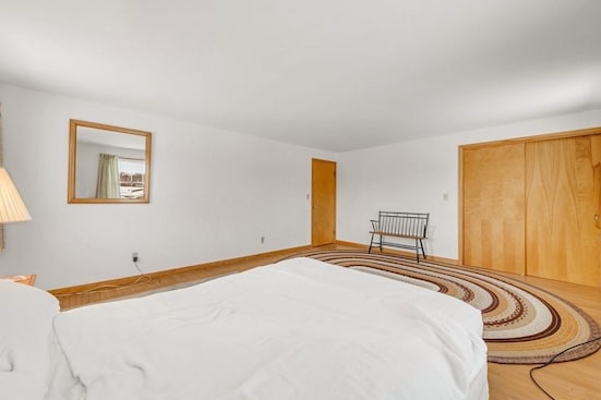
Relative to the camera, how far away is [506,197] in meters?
3.90

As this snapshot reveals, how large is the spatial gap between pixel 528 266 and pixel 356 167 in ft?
10.7

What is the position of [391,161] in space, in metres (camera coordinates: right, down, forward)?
(1.77, -0.76, 5.14)

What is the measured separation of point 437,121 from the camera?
12.0 ft

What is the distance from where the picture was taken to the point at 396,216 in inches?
199

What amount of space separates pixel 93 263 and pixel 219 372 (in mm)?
3097

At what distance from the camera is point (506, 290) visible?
316 cm

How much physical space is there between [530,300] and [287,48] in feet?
11.5

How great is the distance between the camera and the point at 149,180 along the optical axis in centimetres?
341

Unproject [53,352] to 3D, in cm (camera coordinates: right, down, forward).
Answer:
(-89, 55, 95)

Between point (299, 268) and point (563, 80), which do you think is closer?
point (299, 268)

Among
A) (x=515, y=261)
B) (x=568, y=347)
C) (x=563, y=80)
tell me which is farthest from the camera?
(x=515, y=261)

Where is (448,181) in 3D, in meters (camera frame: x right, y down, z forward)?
(2.47, -0.32, 4.40)

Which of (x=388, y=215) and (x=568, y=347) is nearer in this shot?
(x=568, y=347)

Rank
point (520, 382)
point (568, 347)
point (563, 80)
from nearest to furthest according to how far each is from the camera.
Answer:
1. point (520, 382)
2. point (568, 347)
3. point (563, 80)

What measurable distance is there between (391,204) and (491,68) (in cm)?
322

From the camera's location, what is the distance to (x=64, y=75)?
2.32m

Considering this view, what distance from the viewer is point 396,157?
5.05 meters

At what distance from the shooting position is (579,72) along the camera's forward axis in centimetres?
225

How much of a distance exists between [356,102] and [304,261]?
191 centimetres

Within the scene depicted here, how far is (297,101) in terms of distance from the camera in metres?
2.94

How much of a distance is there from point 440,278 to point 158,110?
4.23m

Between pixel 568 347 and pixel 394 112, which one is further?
pixel 394 112
